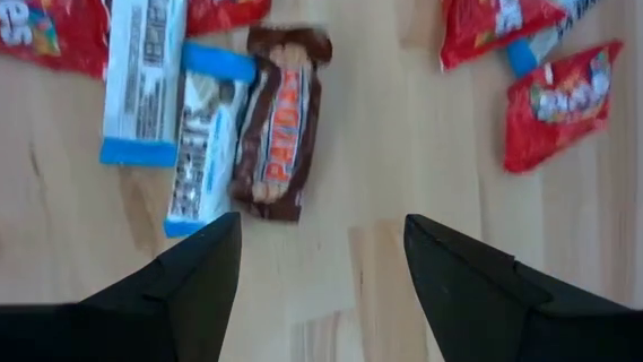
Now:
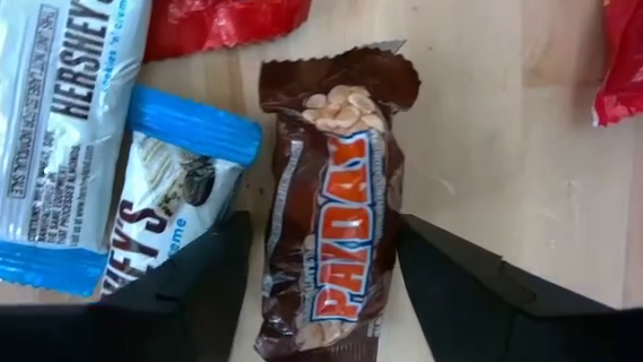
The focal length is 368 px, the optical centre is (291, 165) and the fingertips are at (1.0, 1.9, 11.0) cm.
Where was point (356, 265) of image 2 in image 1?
[290, 146]
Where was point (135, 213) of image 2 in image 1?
[192, 113]
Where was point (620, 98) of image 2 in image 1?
[456, 53]
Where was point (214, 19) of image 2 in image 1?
[218, 15]
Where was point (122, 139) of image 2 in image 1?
[178, 77]
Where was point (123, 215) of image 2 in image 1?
[186, 117]
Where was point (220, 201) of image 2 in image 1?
[238, 103]
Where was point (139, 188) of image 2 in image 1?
[193, 100]
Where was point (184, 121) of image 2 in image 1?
[212, 64]
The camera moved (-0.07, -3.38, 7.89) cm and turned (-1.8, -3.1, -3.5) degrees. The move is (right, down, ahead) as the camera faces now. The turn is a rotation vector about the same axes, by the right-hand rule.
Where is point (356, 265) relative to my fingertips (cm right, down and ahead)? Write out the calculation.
Same point in image 1: (290, 146)
Lens distortion: small
Corrected for the turn = (290, 146) rotated by (1.8, 3.1, 3.5) degrees = (311, 135)
Disparity in y = 135 - 265 = -130 px
Pixels from centre = 135 - 165 = -30 px
Depth = (focal length × move down - pixels from centre × move ahead) / disparity = (368 × (-3.38) - (-30) × 7.89) / (-130) = (-1243.84 - (-236.7)) / (-130) = -1007.14 / (-130) = 7.7 cm
Right of the camera = (x - centre x) × depth / focal length = (356 - 291) × 7.7 / 368 = 1.4 cm
Down from the camera = (y - centre y) × depth / focal length = (265 - 165) × 7.7 / 368 = 2.1 cm
From the fingertips = (right, down, depth) - fingertips = (1.4, 2.1, 7.7) - (1.0, 1.9, 11.0) = (0.4, 0.2, -3.3) cm
Is that point where the fingertips would close? maybe
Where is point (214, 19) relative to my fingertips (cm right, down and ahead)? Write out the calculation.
Same point in image 1: (218, 15)
Lens distortion: small
Corrected for the turn = (218, 15) rotated by (1.8, 3.1, 3.5) degrees = (247, -1)
Disparity in x = 247 - 214 = 33 px
Pixels from centre = 247 - 291 = -44 px
Depth = (focal length × move right - pixels from centre × move ahead) / disparity = (368 × (-0.07) - (-44) × 7.89) / 33 = (-25.76 - (-347.16)) / 33 = 321.4 / 33 = 9.7 cm
Right of the camera = (x - centre x) × depth / focal length = (214 - 291) × 9.7 / 368 = -2.0 cm
Down from the camera = (y - centre y) × depth / focal length = (19 - 165) × 9.7 / 368 = -3.8 cm
From the fingertips = (right, down, depth) - fingertips = (-2.0, -3.8, 9.7) - (1.0, 1.9, 11.0) = (-3.0, -5.7, -1.3) cm
Is that point where the fingertips would close? no
